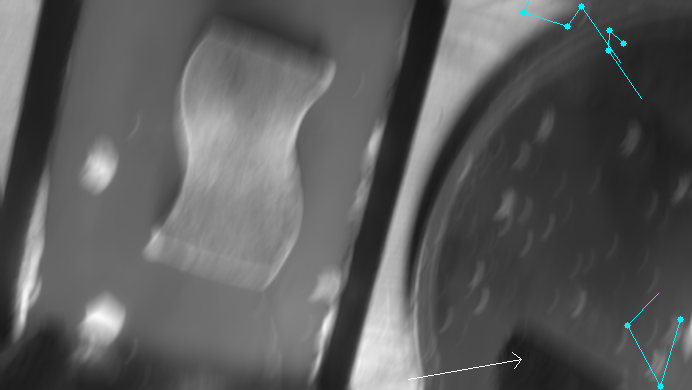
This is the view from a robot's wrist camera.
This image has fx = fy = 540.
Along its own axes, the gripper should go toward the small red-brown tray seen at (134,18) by 7.9 centimeters to the left and 1.9 centimeters up.
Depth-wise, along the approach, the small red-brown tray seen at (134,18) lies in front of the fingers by 21.3 centimeters.
